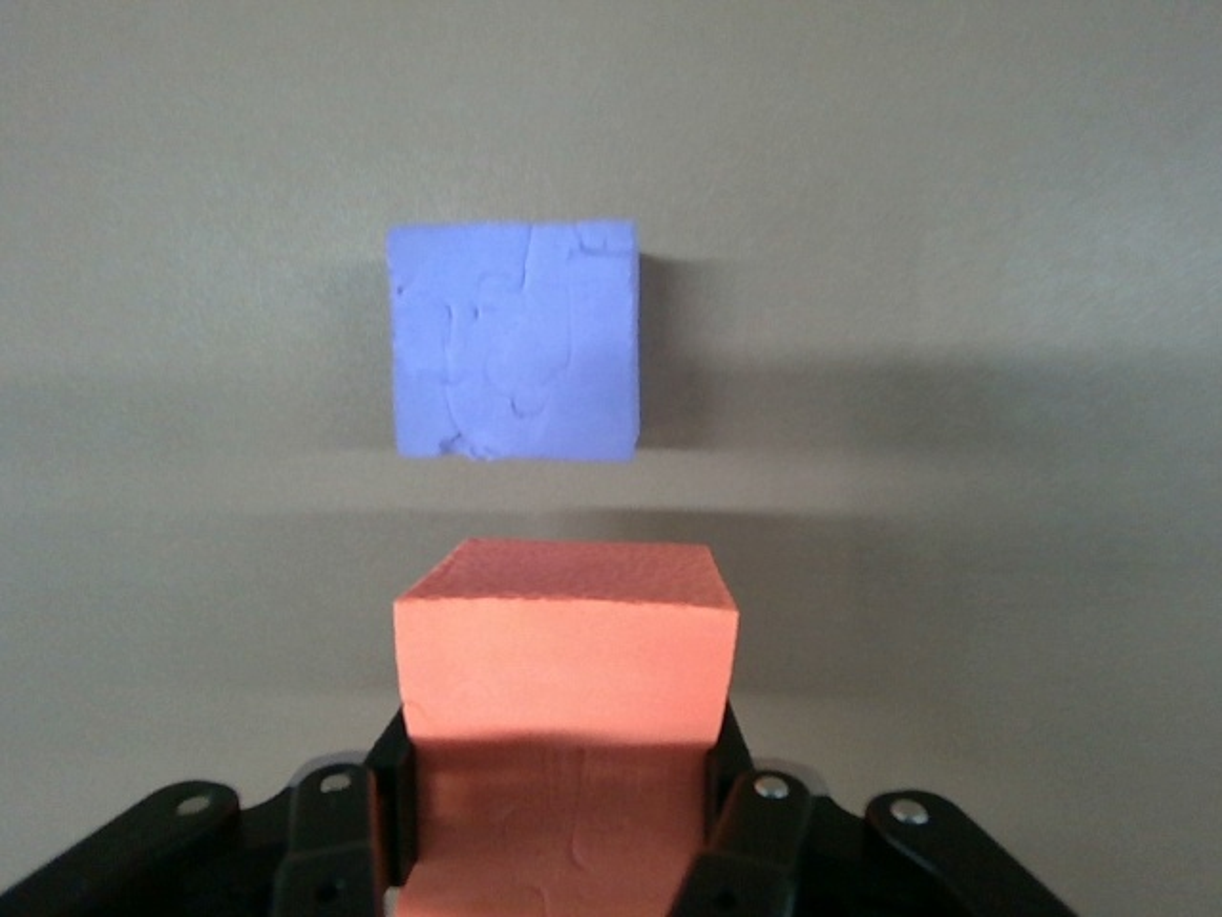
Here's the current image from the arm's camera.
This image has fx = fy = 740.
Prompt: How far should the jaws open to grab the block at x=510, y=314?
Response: approx. 6.1 cm

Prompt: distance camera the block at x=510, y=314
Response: approx. 18.2 cm

